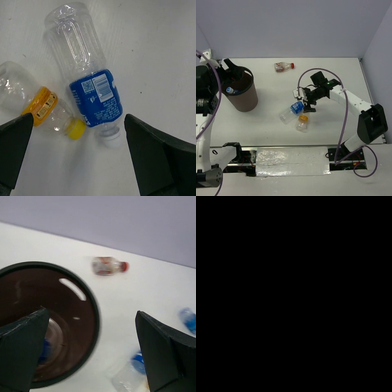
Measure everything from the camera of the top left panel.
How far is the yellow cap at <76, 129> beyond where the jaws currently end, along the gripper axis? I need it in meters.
0.035 m.
